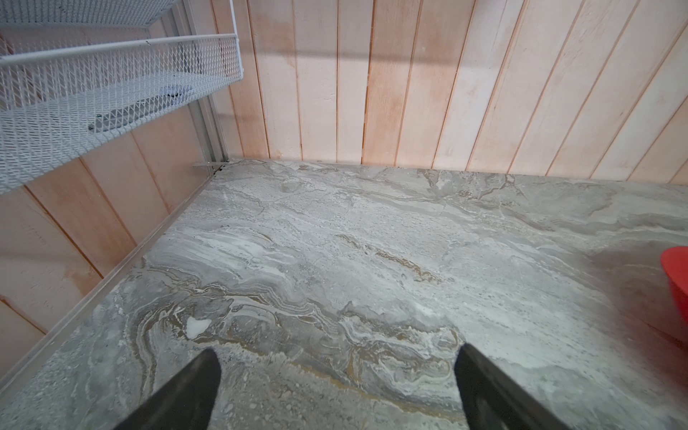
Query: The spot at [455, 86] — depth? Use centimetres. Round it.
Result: Maybe 39 cm.
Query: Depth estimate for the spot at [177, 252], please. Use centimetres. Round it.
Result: Roughly 27 cm from the viewpoint.
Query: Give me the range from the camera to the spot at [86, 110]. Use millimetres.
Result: The camera is 169 mm from the spot at [86, 110].
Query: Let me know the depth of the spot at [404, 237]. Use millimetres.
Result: Estimated at 294 mm.
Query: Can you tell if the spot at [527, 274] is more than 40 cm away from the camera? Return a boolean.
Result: False
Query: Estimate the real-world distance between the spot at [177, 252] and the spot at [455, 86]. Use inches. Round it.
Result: Roughly 18 in in a straight line.
